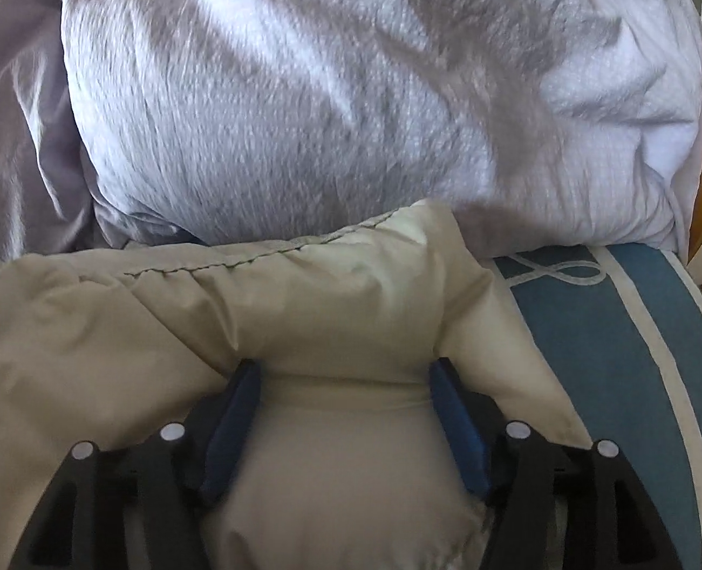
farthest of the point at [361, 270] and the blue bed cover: the blue bed cover
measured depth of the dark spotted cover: no dark spotted cover in view
